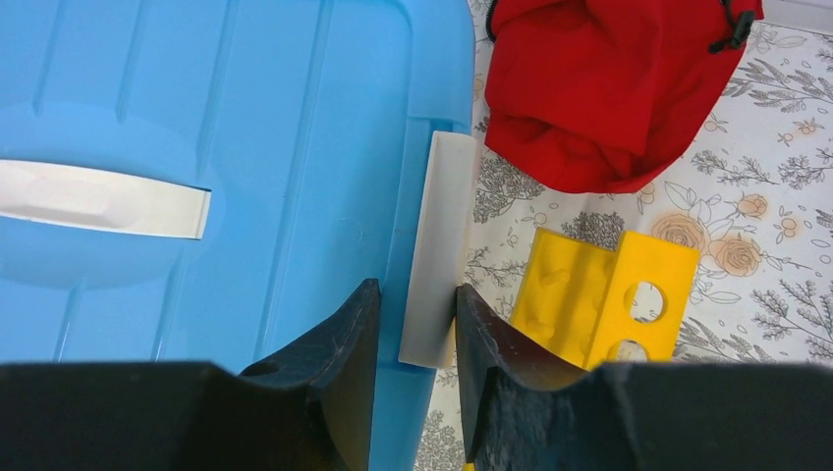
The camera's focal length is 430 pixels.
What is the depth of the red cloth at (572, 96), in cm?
28.0
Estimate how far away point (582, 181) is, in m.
0.305
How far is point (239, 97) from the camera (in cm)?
16.5
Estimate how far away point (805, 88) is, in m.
0.309
